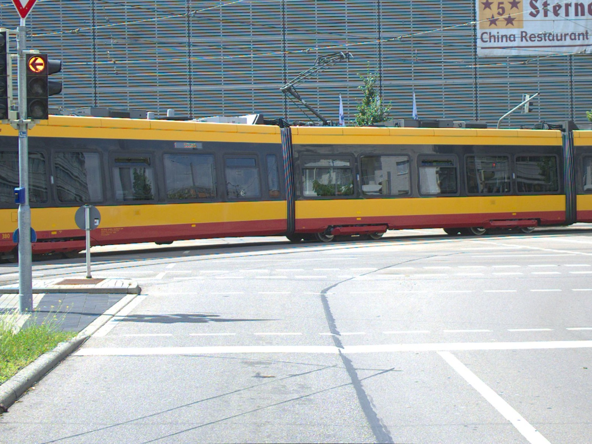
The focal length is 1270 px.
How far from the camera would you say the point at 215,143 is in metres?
32.9

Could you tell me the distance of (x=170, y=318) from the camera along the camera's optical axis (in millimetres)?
15271

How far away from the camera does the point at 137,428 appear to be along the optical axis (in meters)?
8.35

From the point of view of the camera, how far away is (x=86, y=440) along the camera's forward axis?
792 centimetres

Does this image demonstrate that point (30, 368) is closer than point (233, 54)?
Yes

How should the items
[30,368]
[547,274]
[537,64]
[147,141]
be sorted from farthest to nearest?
[537,64] → [147,141] → [547,274] → [30,368]

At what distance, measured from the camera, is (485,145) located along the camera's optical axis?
3925cm

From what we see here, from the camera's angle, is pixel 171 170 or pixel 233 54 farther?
pixel 233 54

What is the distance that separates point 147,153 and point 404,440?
936 inches

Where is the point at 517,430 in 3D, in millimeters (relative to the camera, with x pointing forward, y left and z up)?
(8293, -1447, -1352)

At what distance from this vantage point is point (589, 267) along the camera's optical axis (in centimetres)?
2416

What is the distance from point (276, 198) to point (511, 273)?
1308cm

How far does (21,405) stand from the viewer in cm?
901

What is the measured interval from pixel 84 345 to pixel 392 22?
60793 millimetres

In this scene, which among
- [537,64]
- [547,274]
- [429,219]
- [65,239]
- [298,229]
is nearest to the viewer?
[547,274]

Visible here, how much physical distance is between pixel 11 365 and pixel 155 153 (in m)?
21.4

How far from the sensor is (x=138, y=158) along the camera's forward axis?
34.2 metres

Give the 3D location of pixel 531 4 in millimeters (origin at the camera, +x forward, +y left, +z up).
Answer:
(70863, -13216, 12118)

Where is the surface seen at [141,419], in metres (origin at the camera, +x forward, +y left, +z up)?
(8.71, 1.06, -1.35)

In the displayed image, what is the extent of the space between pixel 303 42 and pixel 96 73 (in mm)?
11872

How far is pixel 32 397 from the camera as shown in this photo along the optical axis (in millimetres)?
9377

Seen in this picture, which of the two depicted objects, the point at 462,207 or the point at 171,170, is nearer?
the point at 171,170

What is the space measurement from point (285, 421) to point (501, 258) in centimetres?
1884
